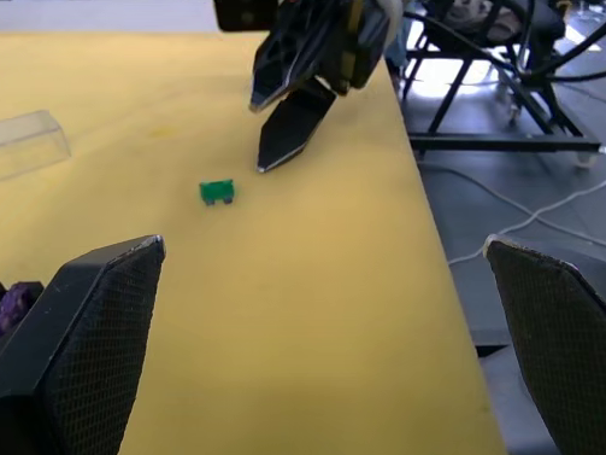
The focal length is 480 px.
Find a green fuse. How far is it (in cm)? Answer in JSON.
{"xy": [215, 191], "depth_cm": 26.6}
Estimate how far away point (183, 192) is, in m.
0.28
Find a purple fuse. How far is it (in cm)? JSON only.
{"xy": [22, 296], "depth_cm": 16.7}
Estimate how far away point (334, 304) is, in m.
0.20
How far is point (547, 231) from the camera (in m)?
1.42
